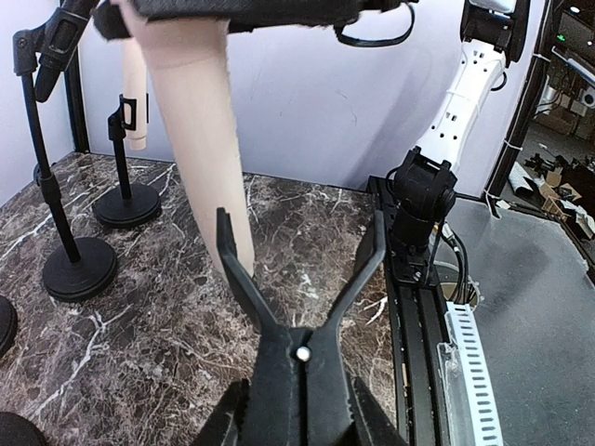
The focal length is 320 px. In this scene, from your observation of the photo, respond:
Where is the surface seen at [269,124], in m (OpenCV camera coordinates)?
(-0.043, -0.207, 0.636)

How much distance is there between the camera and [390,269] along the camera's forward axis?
438mm

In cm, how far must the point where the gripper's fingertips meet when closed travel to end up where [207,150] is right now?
10.5

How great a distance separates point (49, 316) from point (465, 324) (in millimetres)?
528

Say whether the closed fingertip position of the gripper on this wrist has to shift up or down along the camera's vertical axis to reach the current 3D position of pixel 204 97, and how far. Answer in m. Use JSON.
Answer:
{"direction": "up", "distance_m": 0.104}

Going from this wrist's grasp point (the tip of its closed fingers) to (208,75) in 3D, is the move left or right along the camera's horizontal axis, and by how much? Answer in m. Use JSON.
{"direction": "left", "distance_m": 0.034}

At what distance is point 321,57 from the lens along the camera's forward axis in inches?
21.38

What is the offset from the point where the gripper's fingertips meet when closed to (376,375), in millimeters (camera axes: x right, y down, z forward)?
(90, 107, 213)

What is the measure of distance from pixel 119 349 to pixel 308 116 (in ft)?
1.730

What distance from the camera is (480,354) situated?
0.327 m

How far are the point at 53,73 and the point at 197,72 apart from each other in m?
0.234

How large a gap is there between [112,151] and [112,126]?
1.274ft

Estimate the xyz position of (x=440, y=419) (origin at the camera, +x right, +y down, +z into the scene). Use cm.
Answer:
(15.4, 20.1, 26.0)

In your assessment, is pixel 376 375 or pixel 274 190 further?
pixel 274 190

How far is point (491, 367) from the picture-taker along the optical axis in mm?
310

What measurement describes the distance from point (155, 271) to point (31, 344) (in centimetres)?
19.1

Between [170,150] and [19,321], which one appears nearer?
[19,321]

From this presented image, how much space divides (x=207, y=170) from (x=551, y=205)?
10.512 ft

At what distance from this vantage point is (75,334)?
29.2cm

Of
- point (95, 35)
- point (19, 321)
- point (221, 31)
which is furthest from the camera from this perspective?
point (95, 35)

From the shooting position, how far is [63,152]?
25.51 inches

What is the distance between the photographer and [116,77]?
0.602 meters

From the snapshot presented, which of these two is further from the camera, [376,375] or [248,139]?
[248,139]

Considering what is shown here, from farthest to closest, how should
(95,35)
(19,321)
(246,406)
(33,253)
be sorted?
(95,35), (33,253), (19,321), (246,406)

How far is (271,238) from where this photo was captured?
1.543ft

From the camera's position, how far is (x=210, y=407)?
260 millimetres

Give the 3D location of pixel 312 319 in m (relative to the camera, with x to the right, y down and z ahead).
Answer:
(0.027, 0.110, 0.360)
